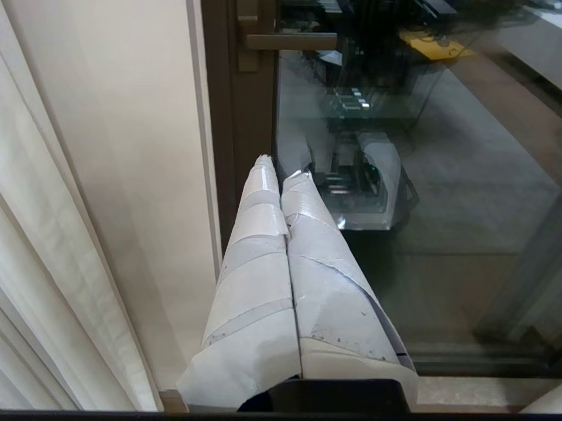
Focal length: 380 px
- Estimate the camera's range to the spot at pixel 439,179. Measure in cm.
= 73.1
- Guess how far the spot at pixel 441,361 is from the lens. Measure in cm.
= 117.0
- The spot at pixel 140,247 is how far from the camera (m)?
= 0.634
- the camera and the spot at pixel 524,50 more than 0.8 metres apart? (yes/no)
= no
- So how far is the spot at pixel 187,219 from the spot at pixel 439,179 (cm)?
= 46.7
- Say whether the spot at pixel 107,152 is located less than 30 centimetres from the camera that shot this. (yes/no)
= no
